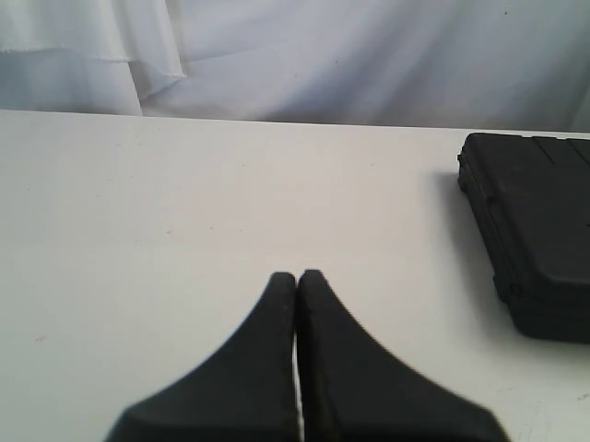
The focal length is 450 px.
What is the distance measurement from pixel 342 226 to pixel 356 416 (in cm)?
40.8

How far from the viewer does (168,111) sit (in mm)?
852

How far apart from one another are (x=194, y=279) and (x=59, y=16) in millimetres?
565

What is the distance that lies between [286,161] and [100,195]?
0.727 ft

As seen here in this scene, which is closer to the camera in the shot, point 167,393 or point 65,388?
point 167,393

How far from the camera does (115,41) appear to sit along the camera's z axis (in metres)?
0.741

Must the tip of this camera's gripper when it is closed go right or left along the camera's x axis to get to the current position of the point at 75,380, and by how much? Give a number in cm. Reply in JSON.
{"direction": "left", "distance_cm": 15.0}

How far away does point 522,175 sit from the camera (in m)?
0.432

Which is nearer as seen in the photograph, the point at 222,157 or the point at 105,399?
the point at 105,399

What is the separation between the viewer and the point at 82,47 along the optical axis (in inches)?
29.39

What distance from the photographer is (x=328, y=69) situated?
2.552ft

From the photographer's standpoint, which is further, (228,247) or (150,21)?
(150,21)

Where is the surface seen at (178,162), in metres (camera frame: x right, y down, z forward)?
(-0.145, -0.048, 0.573)

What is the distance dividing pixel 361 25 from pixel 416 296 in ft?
1.670

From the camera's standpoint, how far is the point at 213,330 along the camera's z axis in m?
0.349

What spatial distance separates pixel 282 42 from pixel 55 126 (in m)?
0.374

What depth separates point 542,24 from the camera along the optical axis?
28.42 inches

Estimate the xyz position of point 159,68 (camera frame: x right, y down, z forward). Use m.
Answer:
(-0.231, -0.229, 0.792)

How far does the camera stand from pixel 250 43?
2.521ft

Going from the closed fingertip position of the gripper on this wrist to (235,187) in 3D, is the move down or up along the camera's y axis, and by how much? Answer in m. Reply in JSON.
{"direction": "up", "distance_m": 0.047}

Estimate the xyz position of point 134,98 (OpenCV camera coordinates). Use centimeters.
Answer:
(-28.1, -17.9, 80.6)

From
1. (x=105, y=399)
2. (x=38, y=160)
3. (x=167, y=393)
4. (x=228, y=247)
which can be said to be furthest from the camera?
(x=38, y=160)

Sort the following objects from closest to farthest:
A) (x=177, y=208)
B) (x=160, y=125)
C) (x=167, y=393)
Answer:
1. (x=167, y=393)
2. (x=177, y=208)
3. (x=160, y=125)

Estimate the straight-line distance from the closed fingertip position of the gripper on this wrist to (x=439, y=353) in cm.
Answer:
25.1

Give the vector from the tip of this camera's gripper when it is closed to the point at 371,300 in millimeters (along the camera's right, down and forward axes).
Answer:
(63, 51, 256)

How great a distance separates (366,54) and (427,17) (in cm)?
10.8

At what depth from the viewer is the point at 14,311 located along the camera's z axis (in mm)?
363
